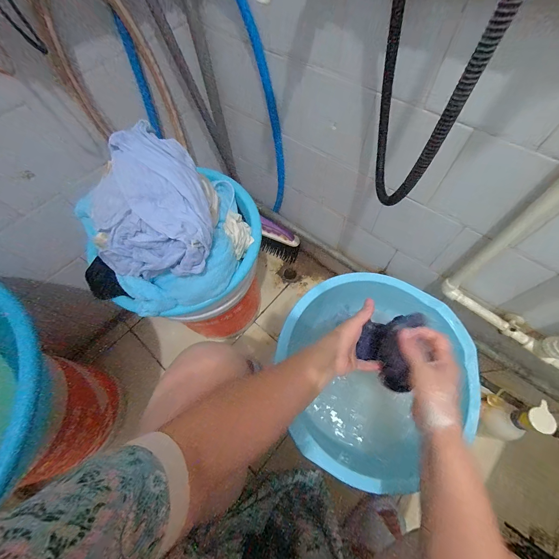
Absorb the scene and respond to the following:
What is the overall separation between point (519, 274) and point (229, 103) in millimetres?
721

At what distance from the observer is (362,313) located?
40.4cm

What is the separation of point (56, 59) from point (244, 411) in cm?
60.7

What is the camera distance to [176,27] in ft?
1.636

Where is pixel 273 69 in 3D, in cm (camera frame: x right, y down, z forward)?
(-1.2, -40.4, 50.3)

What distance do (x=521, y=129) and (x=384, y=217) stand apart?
0.271m

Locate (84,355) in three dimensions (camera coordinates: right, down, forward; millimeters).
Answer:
(-568, 222, 761)

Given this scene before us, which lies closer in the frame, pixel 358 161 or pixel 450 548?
pixel 450 548

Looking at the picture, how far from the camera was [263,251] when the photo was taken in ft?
3.218

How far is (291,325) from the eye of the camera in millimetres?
470

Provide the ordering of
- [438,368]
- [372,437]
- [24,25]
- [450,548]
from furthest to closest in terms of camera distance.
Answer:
[372,437]
[24,25]
[438,368]
[450,548]

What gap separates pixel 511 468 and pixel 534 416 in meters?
0.296

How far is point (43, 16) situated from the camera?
38.2cm

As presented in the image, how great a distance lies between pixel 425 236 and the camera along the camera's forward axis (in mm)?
547

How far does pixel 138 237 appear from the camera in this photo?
1.286 feet

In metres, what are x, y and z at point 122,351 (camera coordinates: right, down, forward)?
(-0.510, 0.232, 0.849)

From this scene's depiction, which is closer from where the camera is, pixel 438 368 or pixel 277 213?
pixel 438 368

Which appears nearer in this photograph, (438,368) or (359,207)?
(438,368)

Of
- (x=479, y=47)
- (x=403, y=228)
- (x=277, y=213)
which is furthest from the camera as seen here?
(x=277, y=213)

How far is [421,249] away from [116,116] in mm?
750

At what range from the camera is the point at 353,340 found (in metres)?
0.389

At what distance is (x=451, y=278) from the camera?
532 millimetres

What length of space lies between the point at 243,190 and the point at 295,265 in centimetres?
42.6
